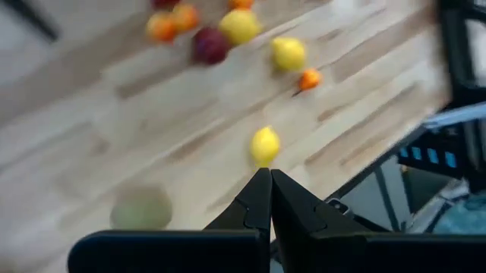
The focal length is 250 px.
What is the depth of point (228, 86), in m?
0.359
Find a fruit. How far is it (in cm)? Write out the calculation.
Pixel: (240, 26)
Opposite edges: (227, 36), (254, 14)
Size in the image = √((254 − 227)² + (36 − 14)²) = 35 px
Actual size ≈ 4.7 cm
Distance = focal length × actual size / size in the image = 250 × 4.7 / 35 = 33.6 cm
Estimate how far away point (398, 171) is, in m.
1.887
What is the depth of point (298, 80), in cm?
40.5
